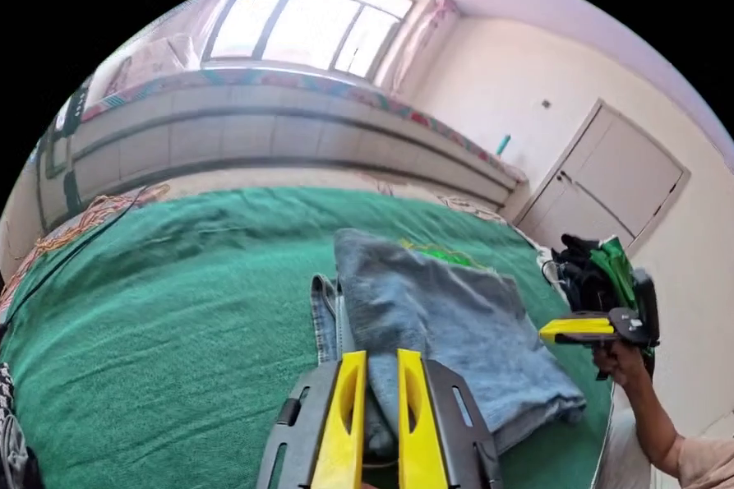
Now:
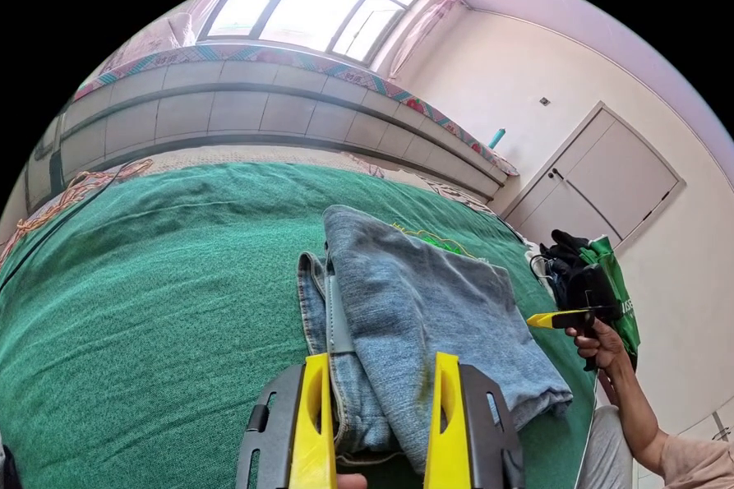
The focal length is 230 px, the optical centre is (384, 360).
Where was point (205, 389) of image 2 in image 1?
[228, 399]
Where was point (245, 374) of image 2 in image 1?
[264, 386]
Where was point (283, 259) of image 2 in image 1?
[298, 280]
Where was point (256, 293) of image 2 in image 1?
[274, 313]
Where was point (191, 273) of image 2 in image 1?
[214, 295]
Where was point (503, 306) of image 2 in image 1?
[513, 315]
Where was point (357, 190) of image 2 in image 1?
[366, 209]
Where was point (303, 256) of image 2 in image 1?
[316, 278]
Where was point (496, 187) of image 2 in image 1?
[507, 194]
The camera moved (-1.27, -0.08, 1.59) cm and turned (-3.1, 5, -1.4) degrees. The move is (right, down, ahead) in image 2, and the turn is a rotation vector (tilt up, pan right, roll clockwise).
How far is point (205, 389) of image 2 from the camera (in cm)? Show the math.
In image 1: (228, 399)
Lens distortion: too large to triangulate
Estimated depth: about 14.7 cm
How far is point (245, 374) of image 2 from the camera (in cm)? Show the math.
In image 1: (264, 386)
Lens distortion: too large to triangulate
Estimated depth: about 16.7 cm
